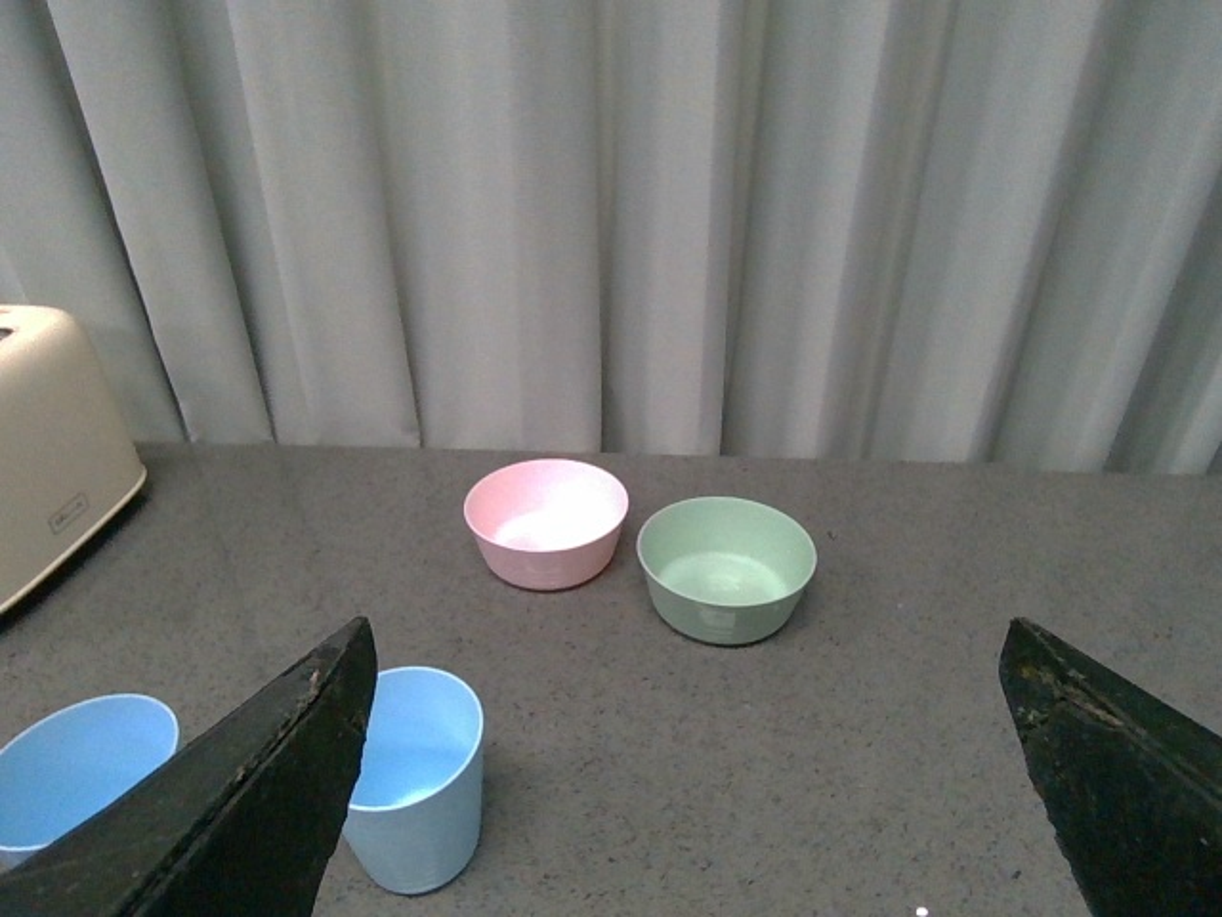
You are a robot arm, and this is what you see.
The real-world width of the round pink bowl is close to 11.3 centimetres.
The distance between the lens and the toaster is 55.8 centimetres.
